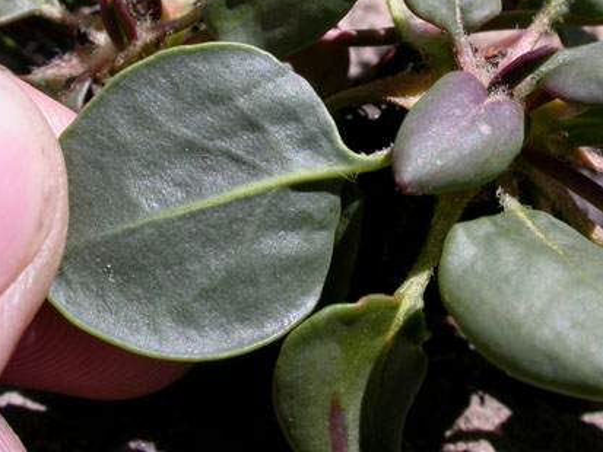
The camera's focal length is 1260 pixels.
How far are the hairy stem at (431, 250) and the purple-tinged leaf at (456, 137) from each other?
12 mm.
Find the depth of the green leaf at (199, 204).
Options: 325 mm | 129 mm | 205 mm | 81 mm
81 mm
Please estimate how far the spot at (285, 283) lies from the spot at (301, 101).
12 mm.
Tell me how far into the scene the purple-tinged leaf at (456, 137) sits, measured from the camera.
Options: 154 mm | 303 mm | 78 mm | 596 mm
78 mm
